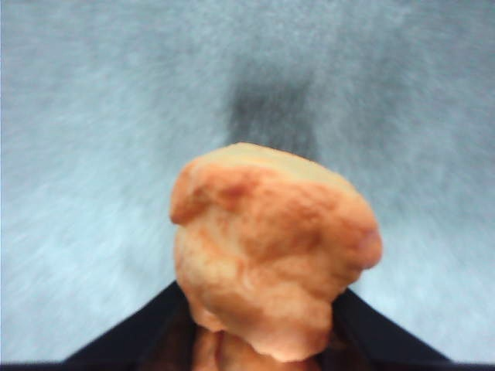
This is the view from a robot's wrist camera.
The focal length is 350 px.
Input: How far is the bun from where the picture was taken in cm? Return JSON.
Output: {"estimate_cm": 7.7}
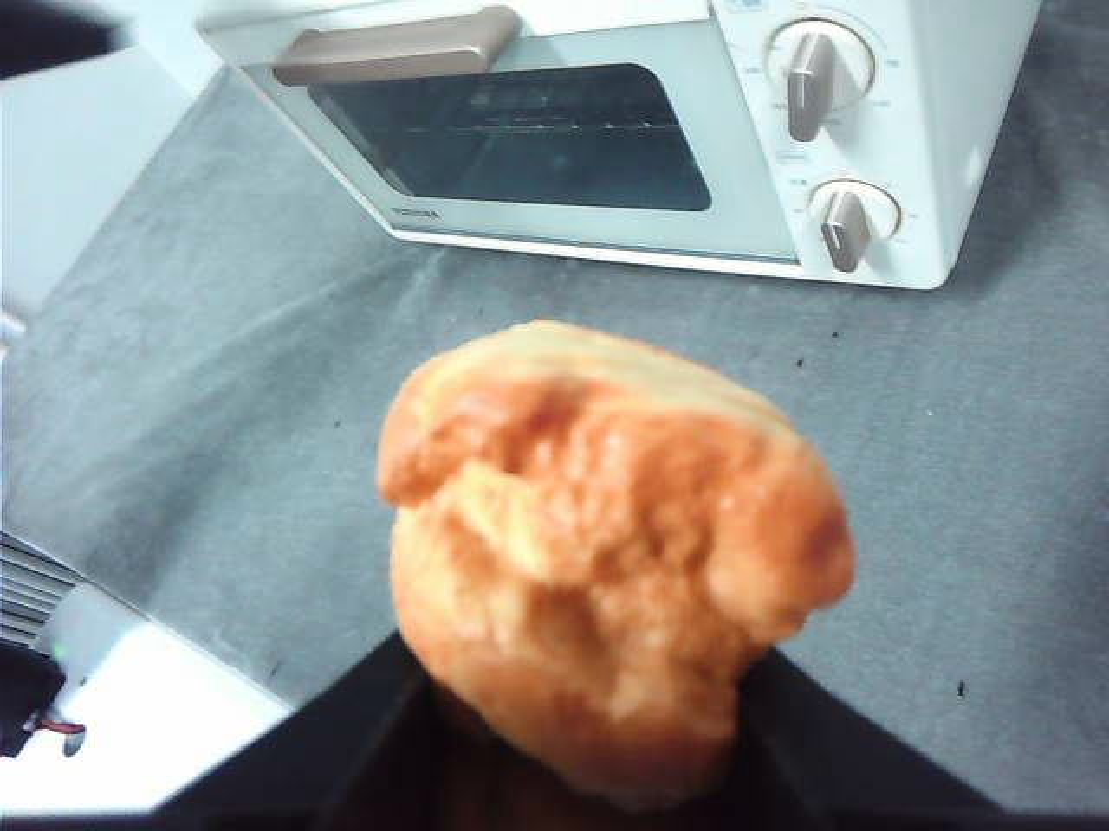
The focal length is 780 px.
Input: How far is the oven from where the picture was taken in cm? Return JSON.
Output: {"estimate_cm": 32.1}
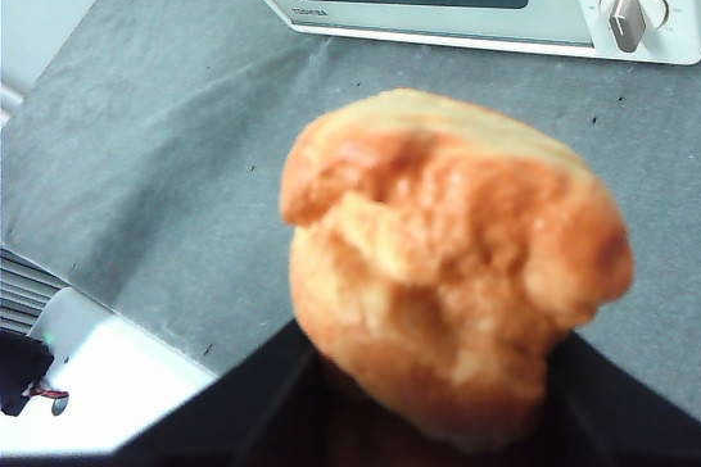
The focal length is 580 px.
Input: How far is the bread from where the picture was taken in cm? Return JSON.
Output: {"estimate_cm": 7.6}
